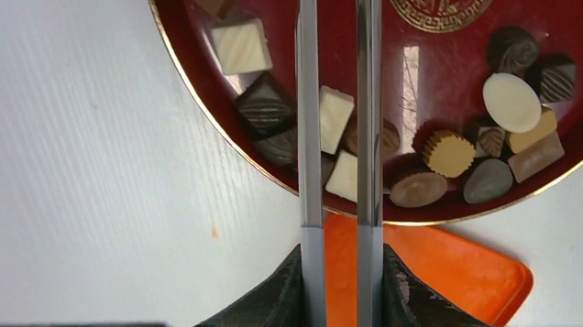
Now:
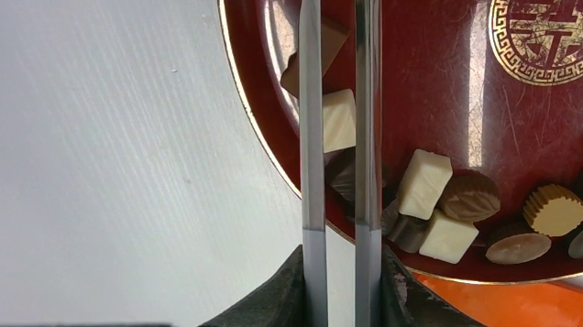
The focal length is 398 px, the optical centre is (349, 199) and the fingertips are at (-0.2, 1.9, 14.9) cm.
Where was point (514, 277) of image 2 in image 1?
[415, 219]
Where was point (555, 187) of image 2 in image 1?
[448, 130]
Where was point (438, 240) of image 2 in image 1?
[343, 176]
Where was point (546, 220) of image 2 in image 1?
[440, 159]
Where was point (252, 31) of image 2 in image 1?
out of view
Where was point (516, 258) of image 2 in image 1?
[417, 200]
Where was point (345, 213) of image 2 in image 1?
[251, 139]
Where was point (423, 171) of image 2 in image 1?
[327, 102]
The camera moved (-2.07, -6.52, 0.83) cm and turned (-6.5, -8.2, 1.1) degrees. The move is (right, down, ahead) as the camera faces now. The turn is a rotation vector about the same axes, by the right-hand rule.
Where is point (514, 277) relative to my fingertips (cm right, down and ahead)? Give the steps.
Match in image 1: (415, 219)
Lens distortion: small
Corrected for the turn = (415, 219) rotated by (6.5, 8.2, -1.1) degrees = (475, 172)
Parallax in y = 172 − 277 = -105 px
Pixels from centre = 172 − 199 = -27 px
Depth = (focal length × move down − pixels from centre × move ahead) / parallax = (398 × (-6.52) − (-27) × 0.83) / (-105) = (-2594.96 − (-22.41)) / (-105) = -2572.55 / (-105) = 24.5 cm
Right of the camera = (x − centre x) × depth / focal length = (514 − 349) × 24.5 / 398 = 10.2 cm
Down from the camera = (y − centre y) × depth / focal length = (277 − 199) × 24.5 / 398 = 4.8 cm
Offset = (right, down, depth) − fingertips = (10.2, 4.8, 24.5) − (-0.2, 1.9, 14.9) = (10.4, 2.9, 9.6) cm
Would the fingertips close on that exact spot? no
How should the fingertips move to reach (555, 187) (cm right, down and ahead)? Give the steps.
Match in image 1: (448, 130)
Lens distortion: small
Corrected for the turn = (448, 130) rotated by (6.5, 8.2, -1.1) degrees = (513, 75)
Parallax in y = 75 − 187 = -112 px
Pixels from centre = 75 − 199 = -124 px
Depth = (focal length × move down − pixels from centre × move ahead) / parallax = (398 × (-6.52) − (-124) × 0.83) / (-112) = (-2594.96 − (-102.92)) / (-112) = -2492.04 / (-112) = 22.3 cm
Right of the camera = (x − centre x) × depth / focal length = (555 − 349) × 22.3 / 398 = 11.5 cm
Down from the camera = (y − centre y) × depth / focal length = (187 − 199) × 22.3 / 398 = -0.7 cm
Offset = (right, down, depth) − fingertips = (11.5, -0.7, 22.3) − (-0.2, 1.9, 14.9) = (11.7, -2.6, 7.4) cm
Would the fingertips close on that exact spot? no
